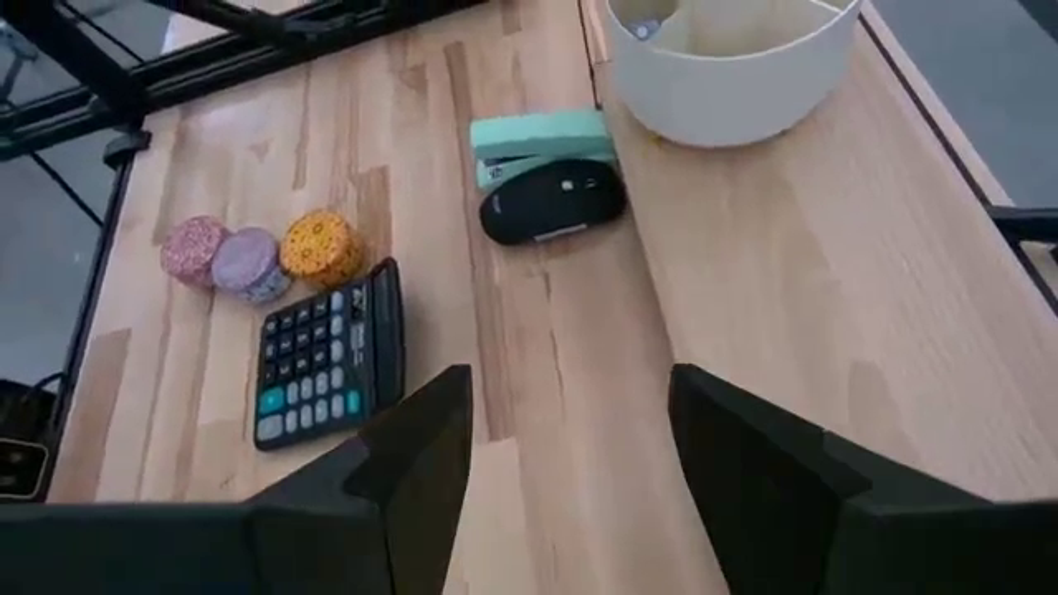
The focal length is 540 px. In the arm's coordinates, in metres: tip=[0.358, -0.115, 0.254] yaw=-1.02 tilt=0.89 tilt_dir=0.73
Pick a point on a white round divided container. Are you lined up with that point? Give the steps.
White round divided container: at (736, 66)
Going straight down, the gripper lands at: (629, 530)
Offset right in the picture ≈ 0.082 m
Offset up in the picture ≈ 0.212 m
Picture right, in the arm's axes = (cos(yaw), sin(yaw)) = (cos(-1.02), sin(-1.02)) = (0.523, -0.852)
Picture up, in the arm's axes = (-sin(yaw), cos(yaw)) = (0.852, 0.523)
Move = offset right × picture right + offset up × picture up = 0.082 × (0.523, -0.852) + 0.212 × (0.852, 0.523) = (0.224, 0.041) m
New position = tip + move = (0.358, -0.115) + (0.224, 0.041) = (0.582, -0.074) m
Length of the move = √(0.224² + 0.041²) = 0.228 m
Lined up (within 0.02 m)? 0.228 ≥ 0.02, so no
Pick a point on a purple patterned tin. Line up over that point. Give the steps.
Purple patterned tin: at (248, 273)
Going straight down, the gripper lands at: (629, 530)
Offset right in the picture ≈ -0.292 m
Offset up in the picture ≈ 0.198 m
Picture right, in the arm's axes = (cos(yaw), sin(yaw)) = (cos(-1.02), sin(-1.02)) = (0.523, -0.852)
Picture up, in the arm's axes = (-sin(yaw), cos(yaw)) = (0.852, 0.523)
Move = offset right × picture right + offset up × picture up = -0.292 × (0.523, -0.852) + 0.198 × (0.852, 0.523) = (0.016, 0.352) m
New position = tip + move = (0.358, -0.115) + (0.016, 0.352) = (0.374, 0.237) m
Length of the move = √(0.016² + 0.352²) = 0.352 m
Lined up to begin with (within 0.02 m)? 0.352 ≥ 0.02, so no
